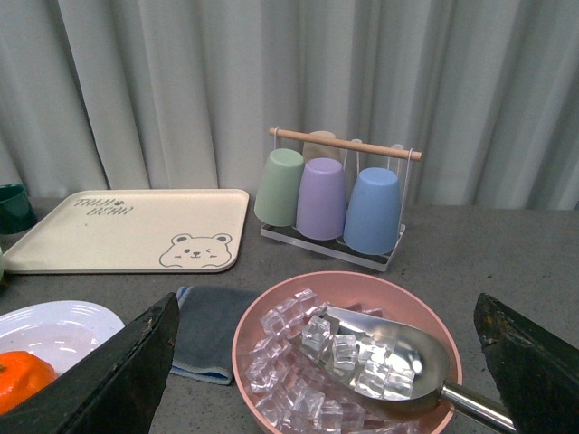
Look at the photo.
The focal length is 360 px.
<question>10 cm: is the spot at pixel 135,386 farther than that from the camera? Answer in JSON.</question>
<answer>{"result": false}</answer>
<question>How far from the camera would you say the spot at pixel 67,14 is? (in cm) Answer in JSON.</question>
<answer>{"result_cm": 58.2}</answer>
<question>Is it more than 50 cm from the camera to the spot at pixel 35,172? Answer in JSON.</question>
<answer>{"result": true}</answer>
